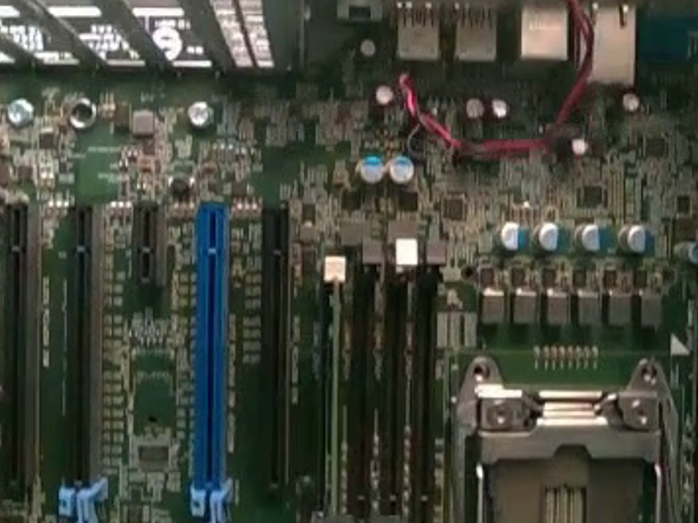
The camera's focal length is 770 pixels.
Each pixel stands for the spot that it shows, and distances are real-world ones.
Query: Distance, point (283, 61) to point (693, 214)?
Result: roughly 14.5 centimeters
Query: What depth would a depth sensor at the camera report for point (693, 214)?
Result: roughly 26.1 centimeters
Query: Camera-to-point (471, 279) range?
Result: roughly 25.7 centimeters
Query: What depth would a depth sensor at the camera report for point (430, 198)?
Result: roughly 25.6 centimeters
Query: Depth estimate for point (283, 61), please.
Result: roughly 23.3 centimeters
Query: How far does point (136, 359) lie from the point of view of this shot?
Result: roughly 25.1 centimeters
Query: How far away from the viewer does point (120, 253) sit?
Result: roughly 25.0 centimeters
